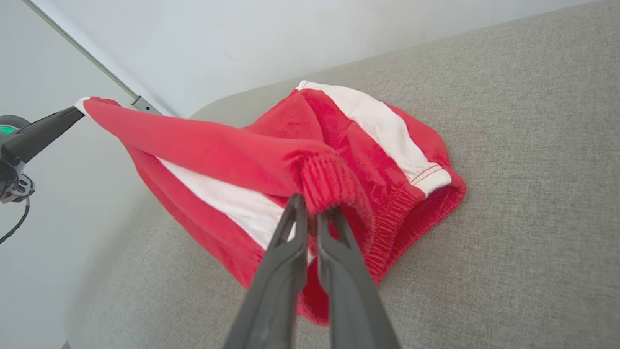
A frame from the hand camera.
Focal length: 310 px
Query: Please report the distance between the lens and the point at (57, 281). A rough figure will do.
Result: The depth is 901 millimeters.
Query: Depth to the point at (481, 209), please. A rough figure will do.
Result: Its depth is about 171 millimeters.
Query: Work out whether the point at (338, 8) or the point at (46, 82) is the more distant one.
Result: It would be the point at (46, 82).
